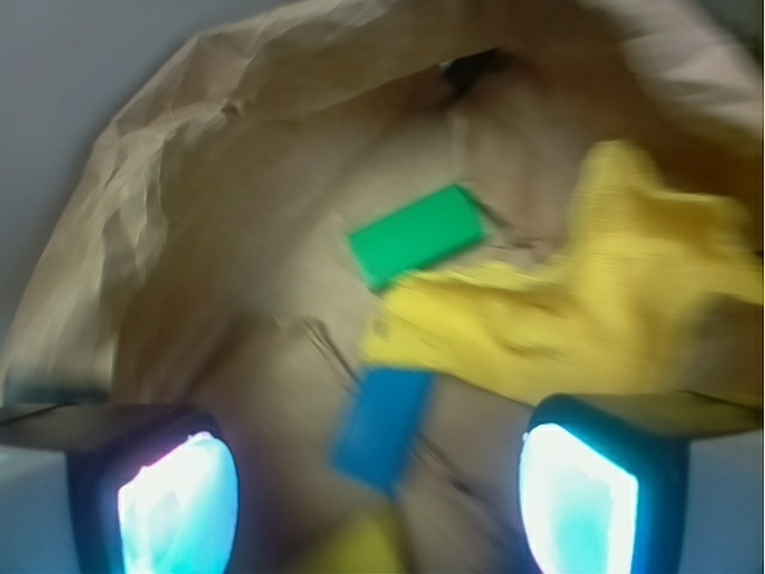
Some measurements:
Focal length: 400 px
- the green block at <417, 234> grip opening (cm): 3.1
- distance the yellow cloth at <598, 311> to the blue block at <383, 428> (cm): 10.6
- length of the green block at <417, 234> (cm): 6.5
